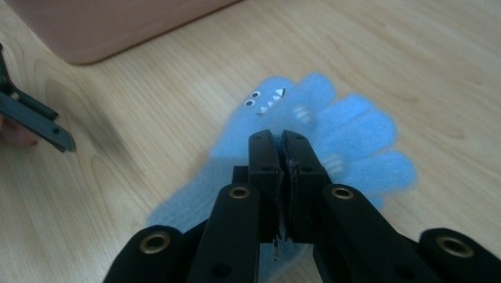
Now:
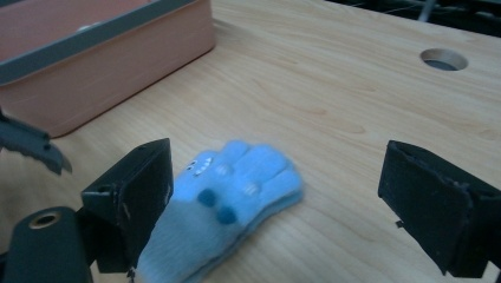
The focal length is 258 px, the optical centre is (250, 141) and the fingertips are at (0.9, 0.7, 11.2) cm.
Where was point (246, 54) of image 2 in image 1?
[321, 1]
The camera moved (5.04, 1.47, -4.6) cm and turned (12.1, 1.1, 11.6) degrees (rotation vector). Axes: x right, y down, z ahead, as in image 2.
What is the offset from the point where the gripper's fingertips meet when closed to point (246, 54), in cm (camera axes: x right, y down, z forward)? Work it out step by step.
In image 1: (321, 1)
Lens distortion: small
Without the rotation = (321, 1) rotated by (-12.1, -1.1, -11.6) degrees = (288, 56)
Parallax in x = 288 - 246 = 42 px
Pixels from centre = 288 - 250 = 38 px
Depth = (focal length * move right - pixels from centre * move ahead) / parallax = (258 * 5.04 - 38 * (-4.6)) / 42 = (1300.32 - (-174.8)) / 42 = 1475.12 / 42 = 35.1 cm
Right of the camera = (x - centre x) * depth / focal length = (246 - 250) * 35.1 / 258 = -0.5 cm
Down from the camera = (y - centre y) * depth / focal length = (54 - 141) * 35.1 / 258 = -11.8 cm
From the fingertips = (right, down, depth) - fingertips = (-0.5, -11.8, 35.1) - (0.9, 0.7, 11.2) = (-1.4, -12.5, 23.9) cm
Is that point where the fingertips would close? no
